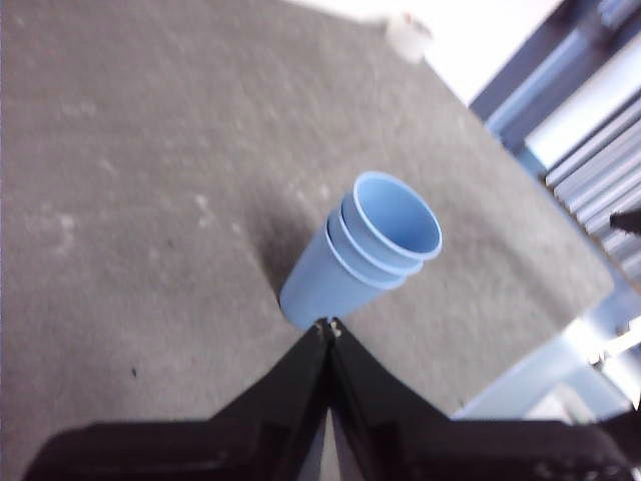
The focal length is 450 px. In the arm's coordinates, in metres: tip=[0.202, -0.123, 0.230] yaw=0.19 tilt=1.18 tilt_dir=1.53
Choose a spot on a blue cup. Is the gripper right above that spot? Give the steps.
Blue cup: pixel (324, 288)
Going straight down, the gripper lands: below the picture
Error right in the picture ≈ 0.085 m
Error up in the picture ≈ 0.156 m
Picture right, in the arm's axes = (cos(yaw), sin(yaw)) = (cos(0.19), sin(0.19)) = (0.982, 0.189)
Picture up, in the arm's axes = (-sin(yaw), cos(yaw)) = (-0.189, 0.982)
Move = error right × picture right + error up × picture up = 0.085 × (0.982, 0.189) + 0.156 × (-0.189, 0.982) = (0.054, 0.169) m
New position = tip + move = (0.202, -0.123) + (0.054, 0.169) = (0.256, 0.046) m
Distance to move = √(0.054² + 0.169²) = 0.177 m
Lined up (within 0.02 m)? 0.177 ≥ 0.02, so no
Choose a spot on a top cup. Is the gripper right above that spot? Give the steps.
Top cup: pixel (391, 220)
Going straight down, the gripper lands: below the picture
Error right in the picture ≈ 0.124 m
Error up in the picture ≈ 0.210 m
Picture right, in the arm's axes = (cos(yaw), sin(yaw)) = (cos(0.19), sin(0.19)) = (0.982, 0.189)
Picture up, in the arm's axes = (-sin(yaw), cos(yaw)) = (-0.189, 0.982)
Move = error right × picture right + error up × picture up = 0.124 × (0.982, 0.189) + 0.210 × (-0.189, 0.982) = (0.082, 0.230) m
New position = tip + move = (0.202, -0.123) + (0.082, 0.230) = (0.284, 0.107) m
Distance to move = √(0.082² + 0.230²) = 0.244 m
Lined up (within 0.02 m)? 0.244 ≥ 0.02, so no
